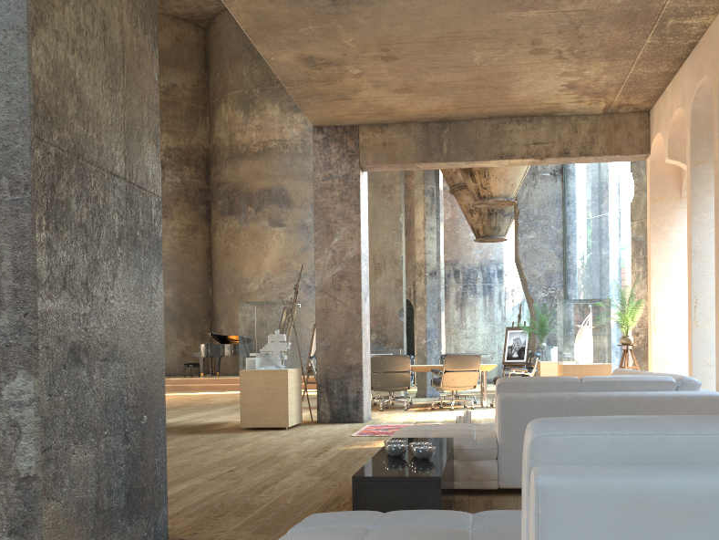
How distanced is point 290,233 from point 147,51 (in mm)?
20734

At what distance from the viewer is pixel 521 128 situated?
1034 centimetres

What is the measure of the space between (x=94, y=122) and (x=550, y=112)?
7.77m

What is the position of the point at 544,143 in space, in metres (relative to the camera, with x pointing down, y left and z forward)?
(-1.58, -2.33, 10.27)

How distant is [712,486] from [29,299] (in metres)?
2.25

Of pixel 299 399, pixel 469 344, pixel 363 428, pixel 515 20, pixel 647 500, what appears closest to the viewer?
pixel 647 500

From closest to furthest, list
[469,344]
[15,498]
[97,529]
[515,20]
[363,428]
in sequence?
[15,498]
[97,529]
[515,20]
[363,428]
[469,344]

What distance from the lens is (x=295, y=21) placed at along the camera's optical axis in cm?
749

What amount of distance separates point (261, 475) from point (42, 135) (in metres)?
3.49

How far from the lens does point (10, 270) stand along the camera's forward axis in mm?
2819

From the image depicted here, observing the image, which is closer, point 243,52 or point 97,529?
point 97,529

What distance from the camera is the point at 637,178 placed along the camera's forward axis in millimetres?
14321

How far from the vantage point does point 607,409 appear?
4.69 metres

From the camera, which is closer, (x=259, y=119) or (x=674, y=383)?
(x=674, y=383)

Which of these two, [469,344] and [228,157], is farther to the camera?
[228,157]

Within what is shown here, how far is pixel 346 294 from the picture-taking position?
34.3 feet

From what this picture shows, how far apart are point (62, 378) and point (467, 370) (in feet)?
32.4

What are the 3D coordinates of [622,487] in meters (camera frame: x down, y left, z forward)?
(0.43, -0.53, 1.54)

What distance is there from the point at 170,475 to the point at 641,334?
10.3 m

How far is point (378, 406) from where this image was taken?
44.8 feet

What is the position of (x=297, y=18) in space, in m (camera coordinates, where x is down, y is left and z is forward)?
(-2.19, 0.54, 7.43)

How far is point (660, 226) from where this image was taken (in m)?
10.0

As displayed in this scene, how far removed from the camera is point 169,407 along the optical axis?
14.4 metres
